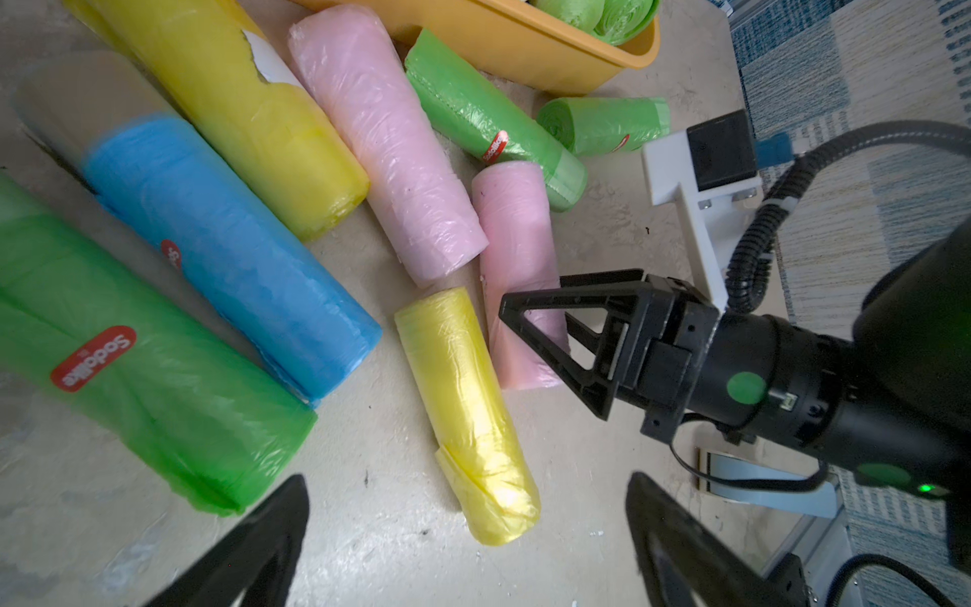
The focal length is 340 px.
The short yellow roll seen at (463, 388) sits 8.3 cm from the gripper's fingertips.
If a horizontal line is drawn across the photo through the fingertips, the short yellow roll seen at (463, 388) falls above it.
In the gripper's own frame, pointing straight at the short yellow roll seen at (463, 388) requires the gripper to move down.
